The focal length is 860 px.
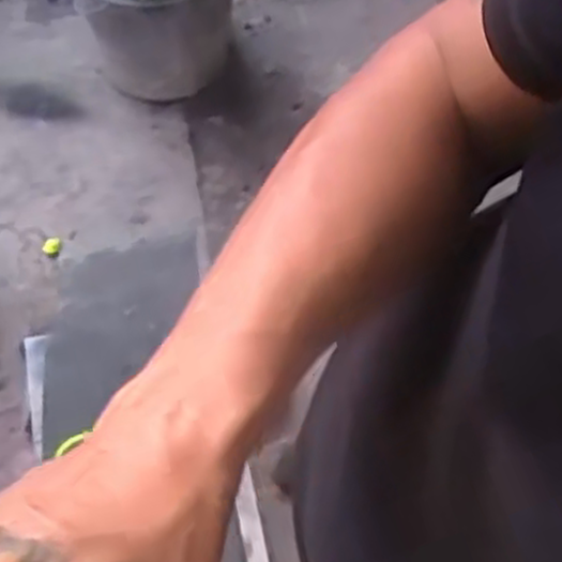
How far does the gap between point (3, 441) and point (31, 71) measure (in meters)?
0.730

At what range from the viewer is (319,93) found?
154.8cm

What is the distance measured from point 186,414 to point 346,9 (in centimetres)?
149.1

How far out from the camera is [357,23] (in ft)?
5.419

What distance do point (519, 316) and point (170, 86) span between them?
128.0cm

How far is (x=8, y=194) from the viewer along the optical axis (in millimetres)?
1515

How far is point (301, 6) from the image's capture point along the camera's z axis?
1.615 meters

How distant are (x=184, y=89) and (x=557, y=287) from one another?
1308mm

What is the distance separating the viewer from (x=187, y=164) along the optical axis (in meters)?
1.521

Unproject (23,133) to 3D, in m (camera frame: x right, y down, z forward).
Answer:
(-0.483, -0.276, 1.564)

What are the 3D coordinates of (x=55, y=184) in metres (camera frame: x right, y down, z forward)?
(-0.412, -0.175, 1.533)

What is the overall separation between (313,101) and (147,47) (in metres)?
0.318

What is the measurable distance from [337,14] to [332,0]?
31 mm

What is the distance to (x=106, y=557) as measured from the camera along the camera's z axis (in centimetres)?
21.9

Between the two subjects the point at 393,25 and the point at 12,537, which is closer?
the point at 12,537

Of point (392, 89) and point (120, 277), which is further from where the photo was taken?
point (120, 277)

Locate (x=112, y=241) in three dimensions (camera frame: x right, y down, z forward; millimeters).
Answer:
(-303, -71, 1529)

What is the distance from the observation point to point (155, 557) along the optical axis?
22.9 centimetres

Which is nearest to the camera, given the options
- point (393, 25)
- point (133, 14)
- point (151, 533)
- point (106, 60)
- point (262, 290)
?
point (151, 533)

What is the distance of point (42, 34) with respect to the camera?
1668 millimetres

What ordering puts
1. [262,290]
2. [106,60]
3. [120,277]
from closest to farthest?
[262,290] < [120,277] < [106,60]

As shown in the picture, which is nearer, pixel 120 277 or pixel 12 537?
pixel 12 537

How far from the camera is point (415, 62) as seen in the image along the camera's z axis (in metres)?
0.372
